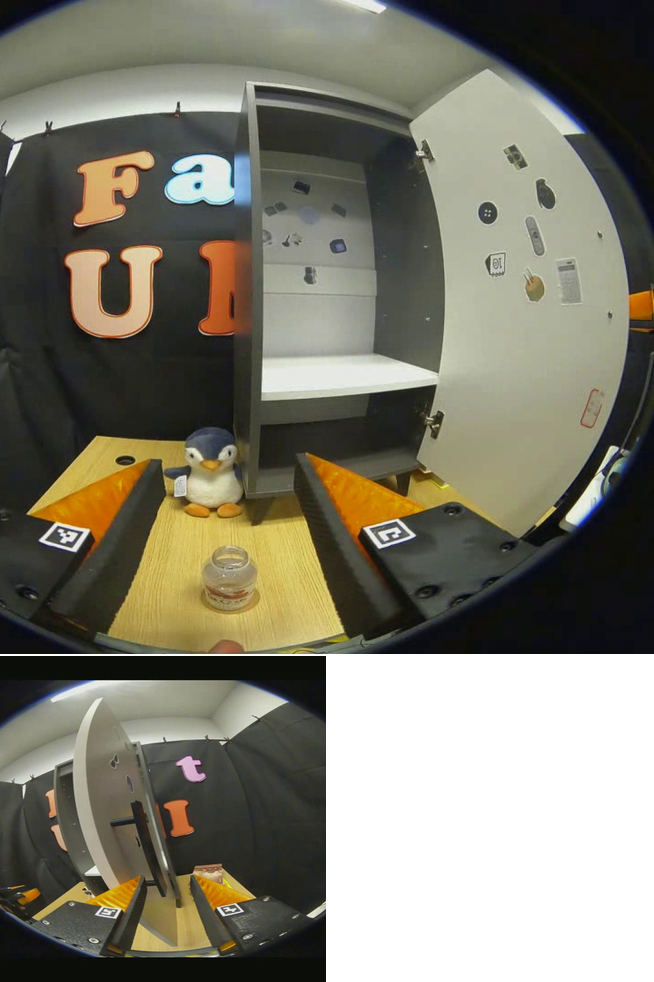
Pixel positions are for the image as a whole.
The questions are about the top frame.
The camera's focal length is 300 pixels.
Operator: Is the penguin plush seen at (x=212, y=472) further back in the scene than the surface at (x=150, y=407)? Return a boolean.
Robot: false
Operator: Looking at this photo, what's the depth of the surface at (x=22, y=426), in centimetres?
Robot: The surface at (x=22, y=426) sits about 19.7 cm away.
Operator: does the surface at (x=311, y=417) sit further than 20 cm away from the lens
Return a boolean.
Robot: true
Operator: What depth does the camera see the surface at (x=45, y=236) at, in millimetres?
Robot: The surface at (x=45, y=236) sits about 226 mm away.
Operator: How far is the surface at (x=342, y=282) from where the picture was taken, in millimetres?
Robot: Somewhere near 295 mm.
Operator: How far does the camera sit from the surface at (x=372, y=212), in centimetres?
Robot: 30.6 cm or so.
